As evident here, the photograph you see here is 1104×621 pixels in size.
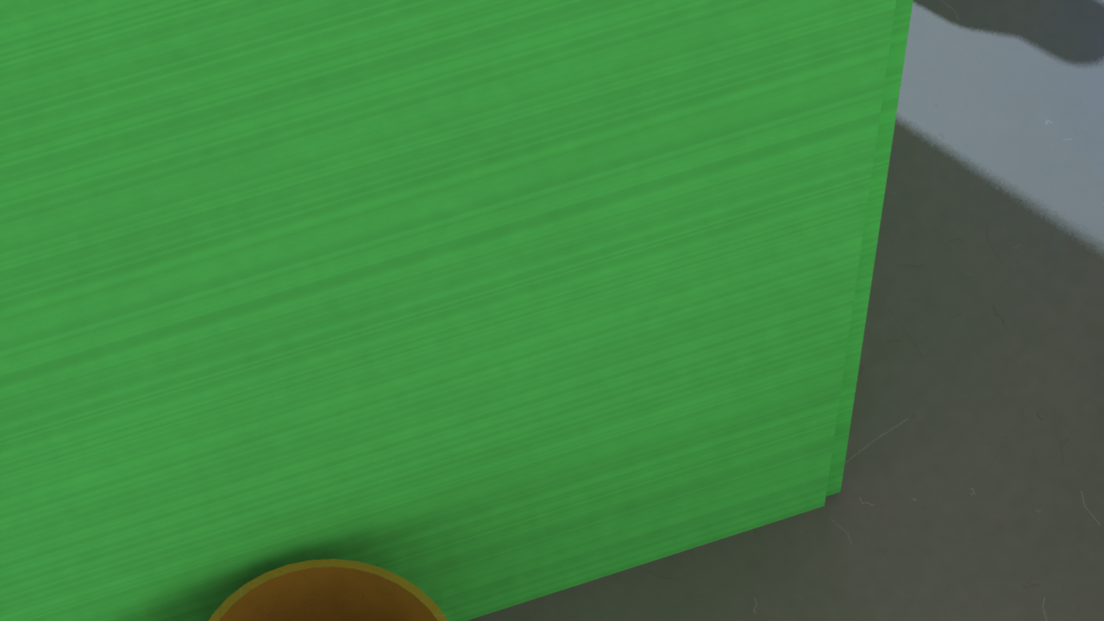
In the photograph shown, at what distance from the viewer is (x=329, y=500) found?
1337mm

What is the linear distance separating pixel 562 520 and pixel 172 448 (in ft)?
0.596

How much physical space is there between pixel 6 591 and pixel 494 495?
0.172 m

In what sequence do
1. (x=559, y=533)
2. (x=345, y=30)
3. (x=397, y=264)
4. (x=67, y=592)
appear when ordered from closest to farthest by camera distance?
(x=345, y=30)
(x=397, y=264)
(x=67, y=592)
(x=559, y=533)

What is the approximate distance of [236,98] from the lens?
1140mm

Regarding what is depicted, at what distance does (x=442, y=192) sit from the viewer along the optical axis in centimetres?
121.6

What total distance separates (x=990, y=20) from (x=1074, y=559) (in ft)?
0.806

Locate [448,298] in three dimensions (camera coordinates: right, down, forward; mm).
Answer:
(-32, -4, 1264)

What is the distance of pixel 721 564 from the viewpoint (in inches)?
57.21

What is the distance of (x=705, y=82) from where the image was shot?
1219mm

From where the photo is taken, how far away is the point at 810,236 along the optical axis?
131.3cm

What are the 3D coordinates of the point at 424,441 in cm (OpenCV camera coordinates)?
(-4.2, 4.3, 132.8)

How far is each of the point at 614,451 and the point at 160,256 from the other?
24.3cm

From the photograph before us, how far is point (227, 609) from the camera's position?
52.66 inches

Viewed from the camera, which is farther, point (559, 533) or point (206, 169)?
point (559, 533)

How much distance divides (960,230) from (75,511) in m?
0.407

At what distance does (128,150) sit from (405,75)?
0.273ft

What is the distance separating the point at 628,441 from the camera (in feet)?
4.519

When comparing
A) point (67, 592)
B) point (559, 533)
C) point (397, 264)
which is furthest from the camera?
point (559, 533)

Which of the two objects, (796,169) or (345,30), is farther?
(796,169)

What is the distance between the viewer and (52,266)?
1173 millimetres

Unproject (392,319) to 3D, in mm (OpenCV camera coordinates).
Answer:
(-50, 3, 1262)

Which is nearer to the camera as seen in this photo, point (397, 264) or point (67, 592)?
point (397, 264)
